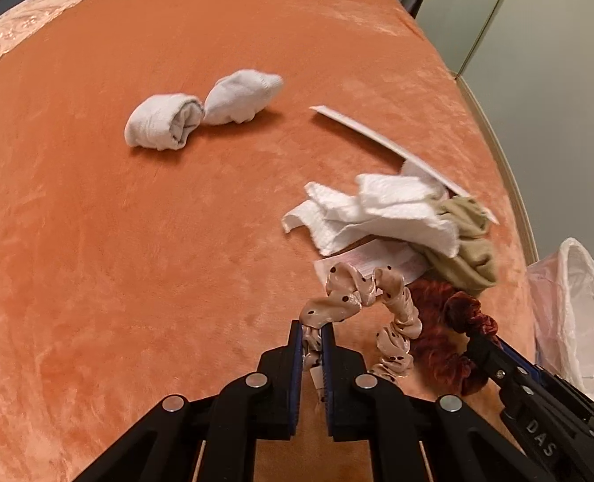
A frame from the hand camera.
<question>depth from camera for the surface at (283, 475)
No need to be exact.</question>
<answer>125mm</answer>
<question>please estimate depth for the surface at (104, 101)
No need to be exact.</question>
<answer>239mm</answer>
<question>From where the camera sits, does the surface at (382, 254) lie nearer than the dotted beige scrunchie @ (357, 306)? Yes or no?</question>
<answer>no</answer>
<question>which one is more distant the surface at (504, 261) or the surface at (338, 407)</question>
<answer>the surface at (504, 261)</answer>
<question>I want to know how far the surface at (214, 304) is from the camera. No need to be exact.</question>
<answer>170mm</answer>
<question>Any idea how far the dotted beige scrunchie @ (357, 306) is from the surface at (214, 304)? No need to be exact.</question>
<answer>101mm</answer>
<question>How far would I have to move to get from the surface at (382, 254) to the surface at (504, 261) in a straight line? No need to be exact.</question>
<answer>165mm</answer>
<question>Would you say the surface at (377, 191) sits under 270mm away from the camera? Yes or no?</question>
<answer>yes</answer>
